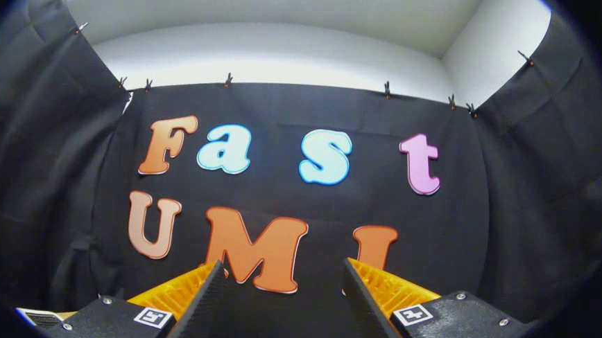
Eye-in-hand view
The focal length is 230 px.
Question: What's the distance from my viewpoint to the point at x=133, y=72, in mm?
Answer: 1153 millimetres, roughly.

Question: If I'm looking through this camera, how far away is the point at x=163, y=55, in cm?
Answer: Approximately 121.4 centimetres.

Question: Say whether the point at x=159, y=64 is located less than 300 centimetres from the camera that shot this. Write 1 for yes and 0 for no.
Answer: 1

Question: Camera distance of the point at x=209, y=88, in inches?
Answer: The depth is 37.5 inches.

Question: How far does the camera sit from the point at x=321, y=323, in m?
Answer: The point at x=321, y=323 sits about 0.545 metres away.

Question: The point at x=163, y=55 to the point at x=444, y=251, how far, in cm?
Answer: Estimated: 200.1 centimetres.

